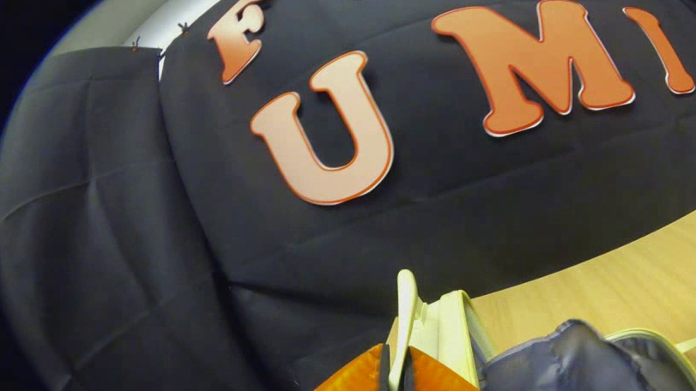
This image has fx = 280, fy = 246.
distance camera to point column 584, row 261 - 19.6 inches
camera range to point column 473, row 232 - 22.6 inches
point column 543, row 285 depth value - 21.1 inches
